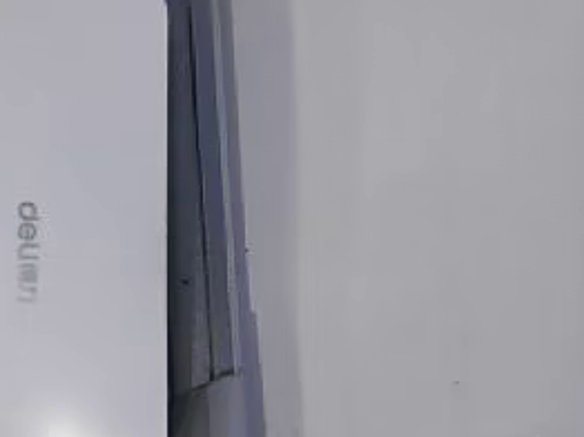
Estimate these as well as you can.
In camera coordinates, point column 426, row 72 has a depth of 28.8 cm.
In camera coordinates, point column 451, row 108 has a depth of 28.8 cm.
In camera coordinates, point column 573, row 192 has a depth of 28.9 cm.
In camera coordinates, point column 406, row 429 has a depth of 28.8 cm.
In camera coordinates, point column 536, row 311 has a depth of 28.9 cm.
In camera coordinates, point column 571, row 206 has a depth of 28.9 cm.
